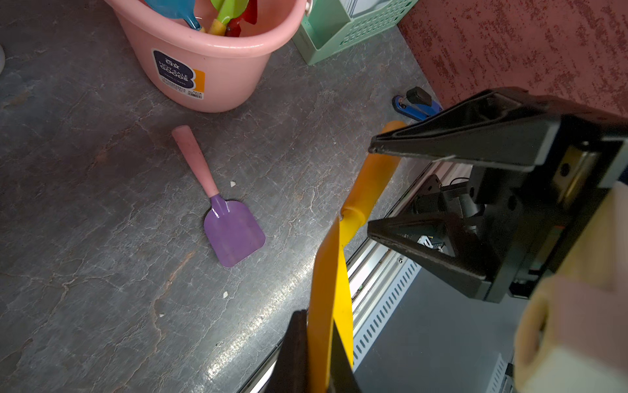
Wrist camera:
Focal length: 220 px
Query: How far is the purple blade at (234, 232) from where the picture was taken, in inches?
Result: 13.4 in.
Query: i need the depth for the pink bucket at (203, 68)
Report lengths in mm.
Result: 238 mm.
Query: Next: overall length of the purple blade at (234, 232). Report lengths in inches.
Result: 3.9 in.
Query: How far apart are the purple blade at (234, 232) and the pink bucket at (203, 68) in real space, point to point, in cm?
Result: 20.9 cm.
